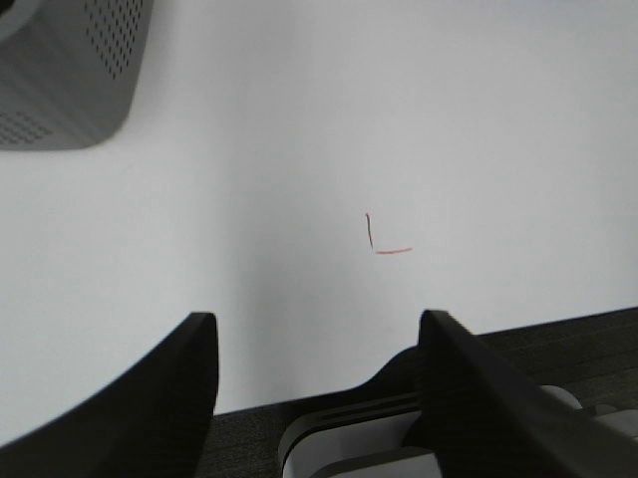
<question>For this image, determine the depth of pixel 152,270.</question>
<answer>38.3 centimeters</answer>
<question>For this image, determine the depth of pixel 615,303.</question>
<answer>42.2 centimeters</answer>
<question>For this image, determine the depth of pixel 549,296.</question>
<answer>41.8 centimeters</answer>
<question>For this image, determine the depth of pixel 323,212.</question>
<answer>40.7 centimeters</answer>
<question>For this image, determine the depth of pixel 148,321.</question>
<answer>37.6 centimeters</answer>
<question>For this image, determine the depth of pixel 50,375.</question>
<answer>36.0 centimeters</answer>
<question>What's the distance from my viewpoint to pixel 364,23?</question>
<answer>44.1 centimeters</answer>
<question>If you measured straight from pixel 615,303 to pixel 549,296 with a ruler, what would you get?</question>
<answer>5.8 centimeters</answer>
